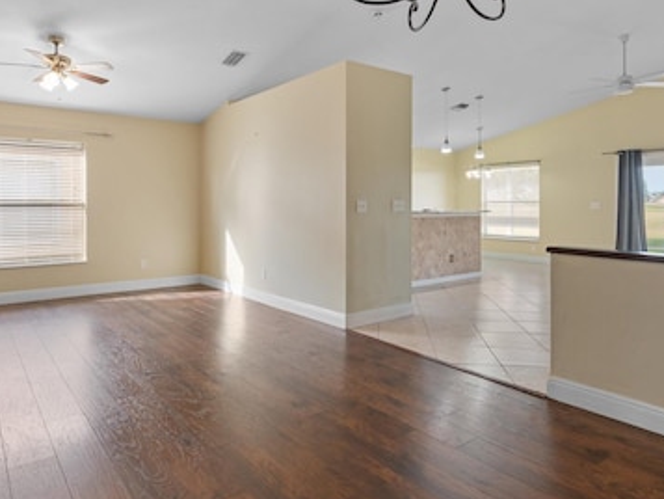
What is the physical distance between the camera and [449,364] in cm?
364

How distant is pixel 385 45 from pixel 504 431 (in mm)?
4022

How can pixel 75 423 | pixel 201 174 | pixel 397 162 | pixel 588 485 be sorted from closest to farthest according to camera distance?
pixel 588 485 < pixel 75 423 < pixel 397 162 < pixel 201 174

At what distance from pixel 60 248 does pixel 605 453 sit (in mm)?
6234

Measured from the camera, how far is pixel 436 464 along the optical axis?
89.7 inches

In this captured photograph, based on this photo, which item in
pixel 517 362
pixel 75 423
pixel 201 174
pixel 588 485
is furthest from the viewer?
pixel 201 174

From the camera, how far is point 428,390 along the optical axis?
3143mm

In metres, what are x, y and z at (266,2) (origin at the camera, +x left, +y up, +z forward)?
(0.60, 2.24, 3.84)

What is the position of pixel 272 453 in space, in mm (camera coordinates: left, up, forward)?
(302, -989, 2362)

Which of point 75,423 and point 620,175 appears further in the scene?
point 620,175

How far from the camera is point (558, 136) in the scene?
8.72 meters

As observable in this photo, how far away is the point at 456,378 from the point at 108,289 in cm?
504

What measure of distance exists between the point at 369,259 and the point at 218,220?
9.24ft

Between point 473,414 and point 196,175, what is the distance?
5.56 metres

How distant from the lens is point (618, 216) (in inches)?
312

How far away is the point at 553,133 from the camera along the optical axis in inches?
346

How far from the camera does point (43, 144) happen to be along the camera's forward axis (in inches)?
223

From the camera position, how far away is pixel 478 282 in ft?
23.7

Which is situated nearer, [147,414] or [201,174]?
[147,414]

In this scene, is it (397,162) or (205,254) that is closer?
(397,162)

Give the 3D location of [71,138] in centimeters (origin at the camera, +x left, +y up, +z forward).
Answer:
(351, 151, 584)

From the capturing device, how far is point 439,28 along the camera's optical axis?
477cm

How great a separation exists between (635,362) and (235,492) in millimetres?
2220
